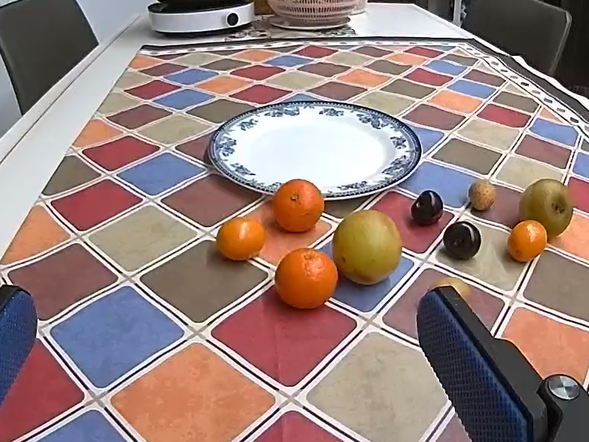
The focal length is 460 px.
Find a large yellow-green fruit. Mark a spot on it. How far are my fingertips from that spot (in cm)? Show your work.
Where the fingertips would meet: pixel (226, 279), depth ~ 13.1 cm
Large yellow-green fruit: pixel (367, 246), depth ~ 28.3 cm
Forward = object depth - fingertip depth = 28.3 - 13.1 = 15.2 cm
Right of the fingertips ~ 9.0 cm
Down from the fingertips ~ 2.1 cm
Total distance = sqrt(forward**2 + right**2 + down**2) = sqrt(15.2**2 + 9.0**2 + 2.1**2) = 17.8 cm
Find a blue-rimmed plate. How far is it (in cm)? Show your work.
Position in the image: (351, 151)
Opposite edges: (212, 138), (419, 158)
Apparent span = sqrt((419 - 212)**2 + (158 - 138)**2) = 208 px
Physical span ~ 21.6 cm
Distance = focal length * physical span / apparent span = 460 * 21.6 / 208 = 47.8 cm
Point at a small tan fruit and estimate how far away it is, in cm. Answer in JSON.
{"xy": [480, 191], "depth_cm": 35.3}
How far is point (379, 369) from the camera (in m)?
0.237
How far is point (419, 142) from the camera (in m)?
0.448
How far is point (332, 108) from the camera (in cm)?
55.0
